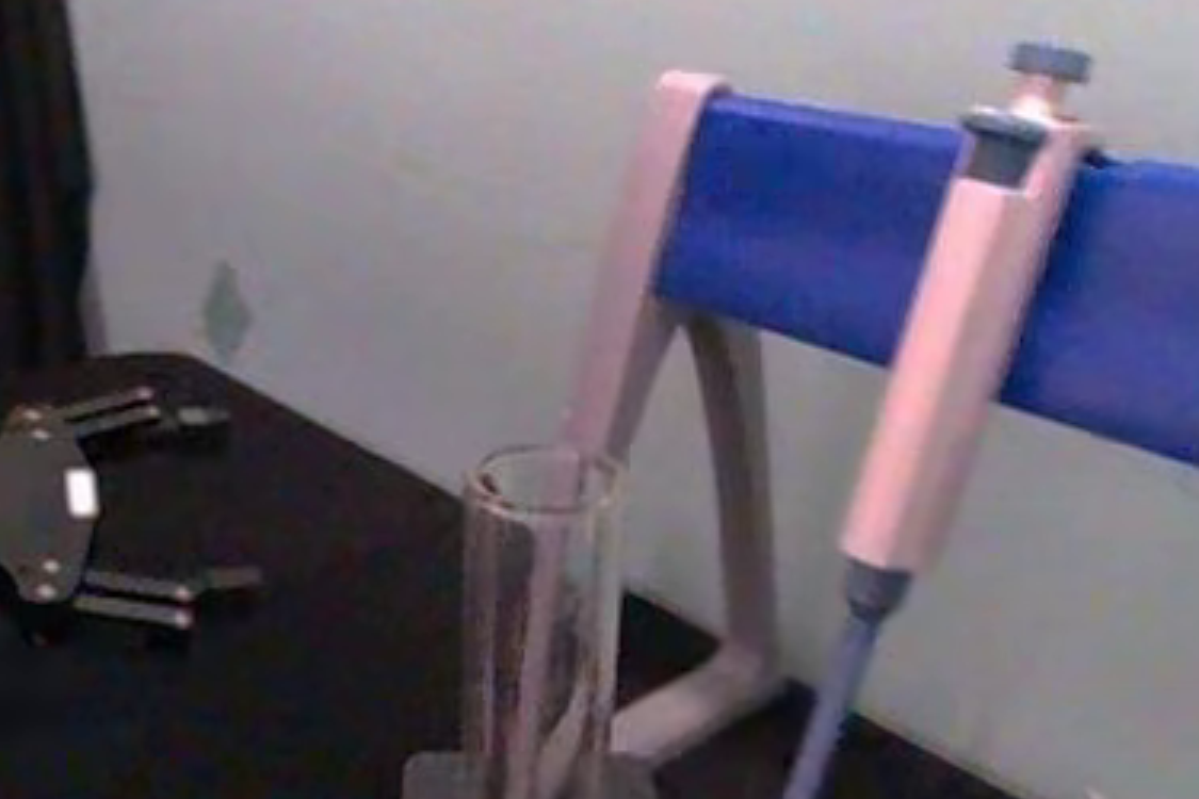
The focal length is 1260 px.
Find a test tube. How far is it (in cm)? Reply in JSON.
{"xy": [529, 711], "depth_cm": 13.2}
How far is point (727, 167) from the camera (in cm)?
39.8
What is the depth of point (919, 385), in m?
0.314
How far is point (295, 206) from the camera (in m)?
0.800
